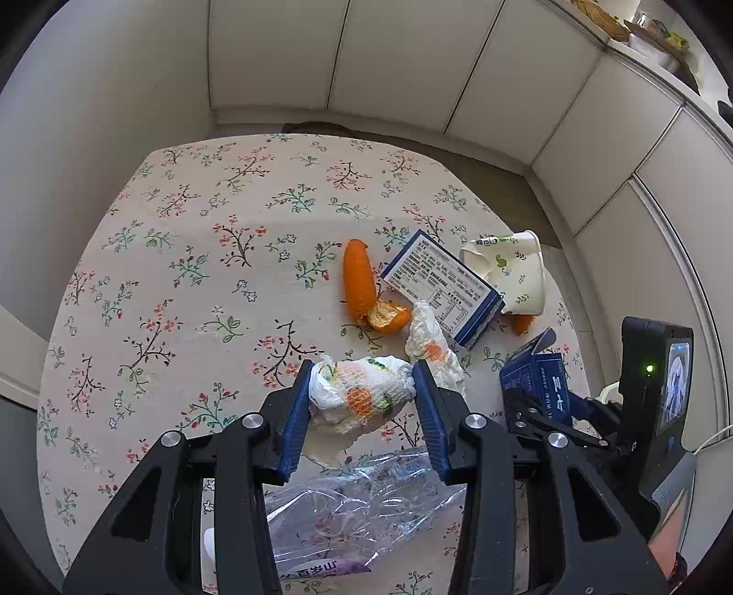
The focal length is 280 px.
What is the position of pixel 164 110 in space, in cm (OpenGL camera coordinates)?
(-48.9, 45.6, -43.4)

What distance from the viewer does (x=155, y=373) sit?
0.572ft

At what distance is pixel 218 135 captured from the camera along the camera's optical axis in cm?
73.8

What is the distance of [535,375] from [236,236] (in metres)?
0.285

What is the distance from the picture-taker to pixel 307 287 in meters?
0.242

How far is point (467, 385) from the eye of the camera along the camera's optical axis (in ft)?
0.751

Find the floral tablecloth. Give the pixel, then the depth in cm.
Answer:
(183,275), 21.5 cm

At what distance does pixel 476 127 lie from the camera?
2.613 feet

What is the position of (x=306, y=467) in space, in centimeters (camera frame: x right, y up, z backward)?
(-4.2, -11.9, -17.3)

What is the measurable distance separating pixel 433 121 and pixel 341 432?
38.32 inches

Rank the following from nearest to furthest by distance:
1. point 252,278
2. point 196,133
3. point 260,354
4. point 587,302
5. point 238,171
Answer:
point 260,354 → point 252,278 → point 238,171 → point 196,133 → point 587,302

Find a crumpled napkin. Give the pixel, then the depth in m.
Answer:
(360,394), 0.102 m

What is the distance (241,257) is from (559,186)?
1.027 meters

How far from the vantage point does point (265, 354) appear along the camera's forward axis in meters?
0.206

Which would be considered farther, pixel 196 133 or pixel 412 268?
pixel 196 133

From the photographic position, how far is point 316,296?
0.786ft

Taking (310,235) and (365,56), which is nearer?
(310,235)

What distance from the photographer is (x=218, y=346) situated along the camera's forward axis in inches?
7.85

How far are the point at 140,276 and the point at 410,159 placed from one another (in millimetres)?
367
